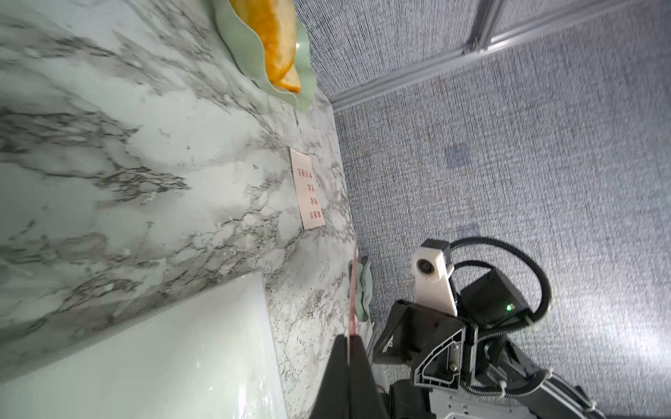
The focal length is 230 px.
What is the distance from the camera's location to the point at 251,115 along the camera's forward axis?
334mm

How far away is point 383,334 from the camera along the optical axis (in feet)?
0.81

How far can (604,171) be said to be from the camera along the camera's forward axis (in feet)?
1.95

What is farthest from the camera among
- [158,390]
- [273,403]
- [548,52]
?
[548,52]

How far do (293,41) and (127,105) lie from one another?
22.6 centimetres

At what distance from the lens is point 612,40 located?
591mm

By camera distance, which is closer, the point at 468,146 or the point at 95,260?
the point at 95,260

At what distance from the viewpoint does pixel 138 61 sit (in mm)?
196

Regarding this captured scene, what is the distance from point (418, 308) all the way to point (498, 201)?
0.55 metres

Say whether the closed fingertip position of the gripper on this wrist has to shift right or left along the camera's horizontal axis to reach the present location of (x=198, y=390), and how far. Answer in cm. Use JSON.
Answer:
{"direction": "left", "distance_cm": 11.4}

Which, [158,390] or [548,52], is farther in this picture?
[548,52]

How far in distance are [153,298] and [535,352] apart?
0.88 metres

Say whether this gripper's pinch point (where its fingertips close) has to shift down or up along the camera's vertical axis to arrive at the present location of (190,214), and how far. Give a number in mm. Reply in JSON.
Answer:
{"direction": "up", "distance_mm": 49}

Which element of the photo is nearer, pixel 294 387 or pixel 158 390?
pixel 158 390

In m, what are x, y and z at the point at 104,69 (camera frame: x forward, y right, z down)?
(0.172, -0.176, -0.099)

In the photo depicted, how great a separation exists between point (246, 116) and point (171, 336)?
25.7 centimetres

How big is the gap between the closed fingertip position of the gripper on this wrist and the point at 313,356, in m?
0.33

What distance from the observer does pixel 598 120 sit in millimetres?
598

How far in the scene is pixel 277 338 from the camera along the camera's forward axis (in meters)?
0.30

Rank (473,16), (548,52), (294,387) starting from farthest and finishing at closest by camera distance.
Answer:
(548,52) → (473,16) → (294,387)

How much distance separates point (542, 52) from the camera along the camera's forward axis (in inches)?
24.87

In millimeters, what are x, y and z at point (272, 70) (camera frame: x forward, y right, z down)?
(306, -92, -175)

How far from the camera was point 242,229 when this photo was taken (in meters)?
0.28

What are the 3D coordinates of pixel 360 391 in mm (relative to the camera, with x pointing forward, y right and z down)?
(65, 5, 46)

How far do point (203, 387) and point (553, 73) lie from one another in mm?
937

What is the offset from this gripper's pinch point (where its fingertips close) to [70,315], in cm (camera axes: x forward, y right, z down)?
(3.9, -15.7, 0.4)

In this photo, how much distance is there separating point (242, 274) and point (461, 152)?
0.68 m
